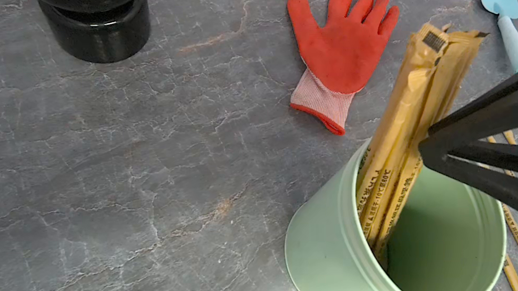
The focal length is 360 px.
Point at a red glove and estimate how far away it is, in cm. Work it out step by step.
Position in the image: (339, 49)
Endpoints: (293, 26), (375, 66)
Size in the image = sqrt((375 - 293)^2 + (66 - 26)^2) = 91 px
True size ≈ 10.9 cm
Distance = focal length * true size / size in the image = 360 * 10.9 / 91 = 43.1 cm
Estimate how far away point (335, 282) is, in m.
0.237
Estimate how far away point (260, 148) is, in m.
0.364
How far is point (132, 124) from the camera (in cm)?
33.9
